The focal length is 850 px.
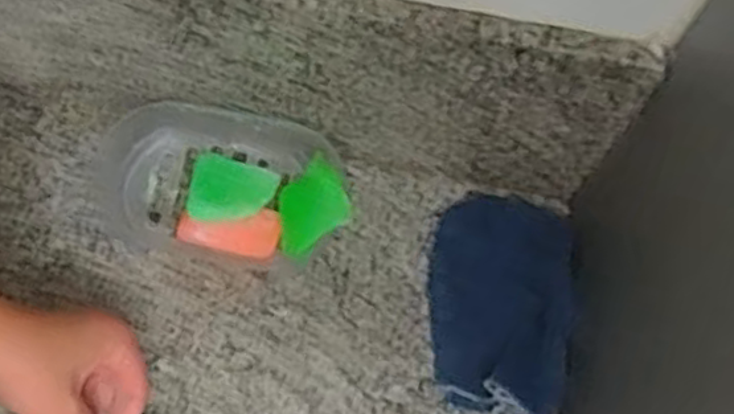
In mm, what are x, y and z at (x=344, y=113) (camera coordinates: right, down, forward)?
(-15, -60, 546)

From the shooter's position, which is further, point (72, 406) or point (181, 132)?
point (181, 132)

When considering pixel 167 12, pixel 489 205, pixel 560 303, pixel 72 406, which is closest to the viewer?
pixel 72 406

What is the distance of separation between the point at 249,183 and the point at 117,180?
0.311ft

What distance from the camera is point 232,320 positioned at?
1.744 feet

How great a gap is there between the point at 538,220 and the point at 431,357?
0.116 m

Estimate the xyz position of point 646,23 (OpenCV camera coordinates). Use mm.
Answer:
(139, -94, 457)

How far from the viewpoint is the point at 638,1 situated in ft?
1.456

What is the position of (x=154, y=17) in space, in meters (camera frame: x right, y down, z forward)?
(-0.125, -0.111, 0.482)

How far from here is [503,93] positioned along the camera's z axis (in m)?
0.504

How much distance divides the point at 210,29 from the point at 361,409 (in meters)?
0.244

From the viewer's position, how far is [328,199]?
507 millimetres

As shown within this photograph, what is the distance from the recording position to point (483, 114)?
0.526m

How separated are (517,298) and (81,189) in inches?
11.52

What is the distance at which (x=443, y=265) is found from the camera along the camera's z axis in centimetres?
56.9

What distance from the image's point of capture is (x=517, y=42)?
46.8 cm

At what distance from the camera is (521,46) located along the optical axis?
0.469 meters

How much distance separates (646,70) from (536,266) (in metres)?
0.141

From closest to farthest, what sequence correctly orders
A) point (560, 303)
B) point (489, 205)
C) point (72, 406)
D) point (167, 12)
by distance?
point (72, 406)
point (167, 12)
point (560, 303)
point (489, 205)

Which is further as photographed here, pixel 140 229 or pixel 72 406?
pixel 140 229

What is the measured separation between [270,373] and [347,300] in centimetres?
6.9

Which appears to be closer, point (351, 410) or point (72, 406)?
point (72, 406)

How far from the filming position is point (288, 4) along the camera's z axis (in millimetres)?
460
